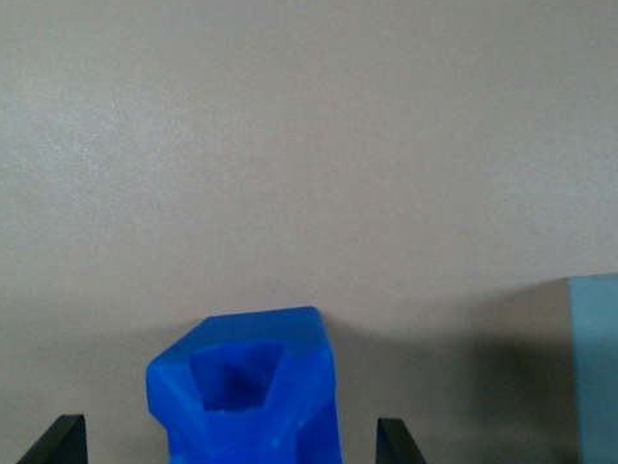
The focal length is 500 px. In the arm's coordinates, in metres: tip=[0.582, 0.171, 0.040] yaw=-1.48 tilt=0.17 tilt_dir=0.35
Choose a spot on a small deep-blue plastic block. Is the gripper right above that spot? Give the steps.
Small deep-blue plastic block: at (246, 441)
Spot straight below the gripper: (240, 417)
Error right in the picture ≈ 0.007 m
Error up in the picture ≈ 0.008 m, after correcting for the viewing angle (in raw pixels, the point is below the landing spot)
Picture right, in the arm's axes = (cos(yaw), sin(yaw)) = (cos(-1.48), sin(-1.48)) = (0.091, -0.996)
Picture up, in the arm's axes = (-sin(yaw), cos(yaw)) = (0.996, 0.091)
Move = error right × picture right + error up × picture up = 0.007 × (0.091, -0.996) + 0.008 × (0.996, 0.091) = (0.009, -0.006) m
Target = tip + move = (0.582, 0.171) + (0.009, -0.006) = (0.591, 0.165) m
Length of the move = √(0.009² + (-0.006)²) = 0.011 m
Lined up (within 0.02 m)? 0.011 < 0.02, so yes
